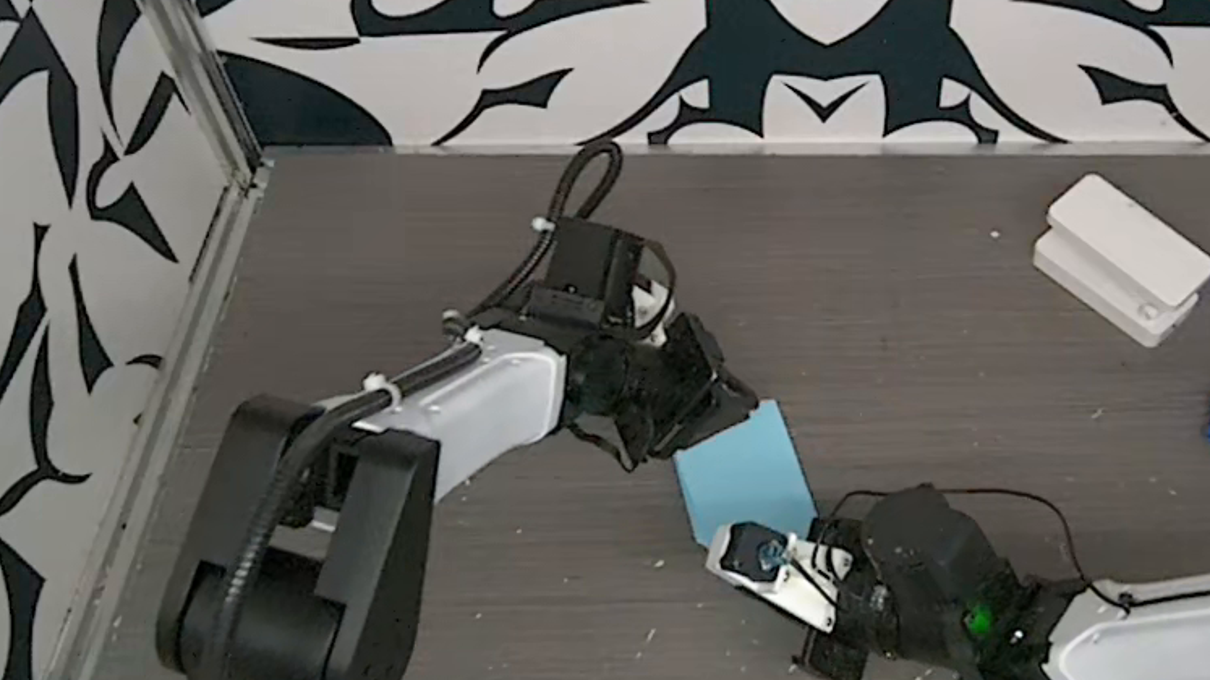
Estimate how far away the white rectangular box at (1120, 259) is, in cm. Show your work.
Endpoints: (1044, 208), (1196, 310)
Physical size ≈ 15.7 cm
Size in the image = √((1196 - 1044)² + (310 - 208)²) = 183 px
Focal length ≈ 1230 px
Distance = focal length × physical size / size in the image = 1230 × 15.7 / 183 = 105.5 cm
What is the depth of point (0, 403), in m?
0.912
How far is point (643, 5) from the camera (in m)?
1.159
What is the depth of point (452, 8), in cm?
115.8
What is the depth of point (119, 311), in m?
1.024
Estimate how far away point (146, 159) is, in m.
1.109
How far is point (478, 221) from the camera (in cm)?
123.9
